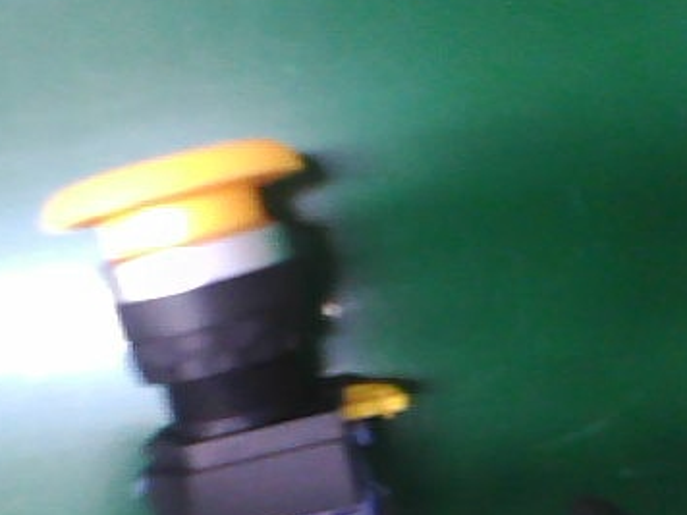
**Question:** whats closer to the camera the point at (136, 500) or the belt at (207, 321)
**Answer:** That would be the belt at (207, 321).

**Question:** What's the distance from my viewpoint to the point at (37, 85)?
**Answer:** That's 0.163 m.

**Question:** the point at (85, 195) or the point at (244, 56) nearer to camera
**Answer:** Closer: the point at (85, 195)

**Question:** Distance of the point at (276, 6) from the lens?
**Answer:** It's roughly 0.162 m from the lens.

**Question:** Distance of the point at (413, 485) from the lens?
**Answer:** It's 0.161 m away.

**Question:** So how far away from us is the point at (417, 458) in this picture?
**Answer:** 0.161 m or so.

